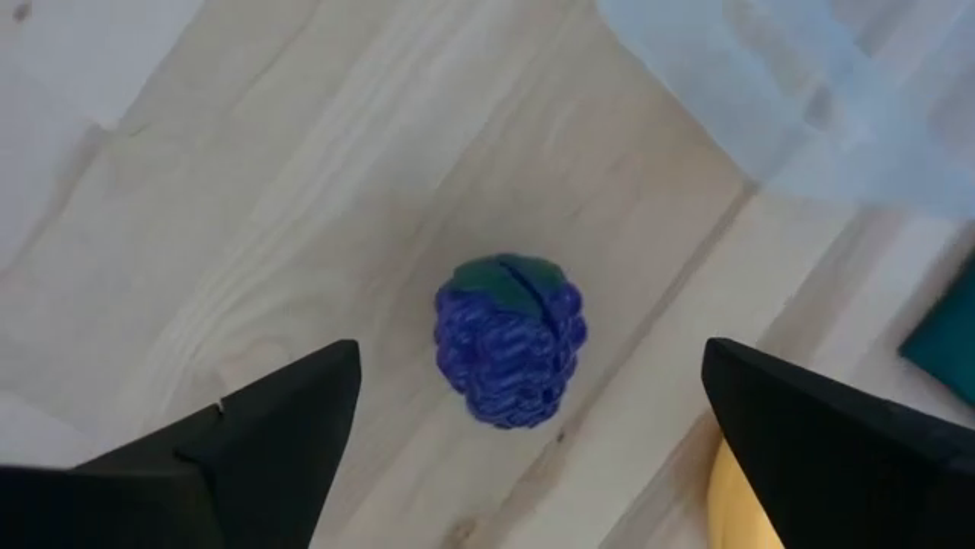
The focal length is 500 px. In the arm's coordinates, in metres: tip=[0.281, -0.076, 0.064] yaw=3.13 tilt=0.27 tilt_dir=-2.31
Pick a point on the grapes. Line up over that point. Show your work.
Grapes: at (508, 339)
Spot straight below the gripper: (505, 328)
Gap right in the picture ≈ 0.001 m
Gap up in the picture ≈ -0.003 m
Picture right, in the arm's axes = (cos(yaw), sin(yaw)) = (cos(3.13), sin(3.13)) = (-1.000, 0.012)
Picture up, in the arm's axes = (-sin(yaw), cos(yaw)) = (-0.012, -1.000)
Move = gap right * picture right + gap up * picture up = 0.001 * (-1.000, 0.012) + (-0.003) * (-0.012, -1.000) = (-0.001, 0.003) m
Goal = tip + move = (0.281, -0.076) + (-0.001, 0.003) = (0.280, -0.073) m
Length of the move = sqrt((-0.001)^2 + 0.003^2) = 0.003 m
Lined up before the move (within 0.02 m)? 0.003 < 0.02, so yes
